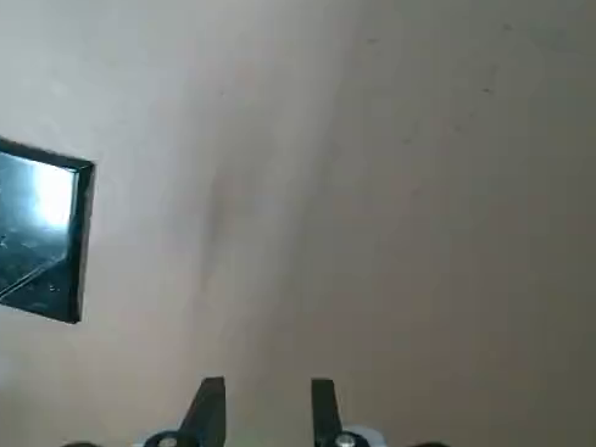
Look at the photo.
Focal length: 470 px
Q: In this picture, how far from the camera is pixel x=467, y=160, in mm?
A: About 477 millimetres
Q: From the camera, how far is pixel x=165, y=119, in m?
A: About 0.495 metres
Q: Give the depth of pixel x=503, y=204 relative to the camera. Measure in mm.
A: About 488 millimetres
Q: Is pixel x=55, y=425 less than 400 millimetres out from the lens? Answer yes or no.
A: No
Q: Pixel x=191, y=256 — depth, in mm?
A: About 541 millimetres
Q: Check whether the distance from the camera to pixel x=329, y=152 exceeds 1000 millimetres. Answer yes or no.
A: No
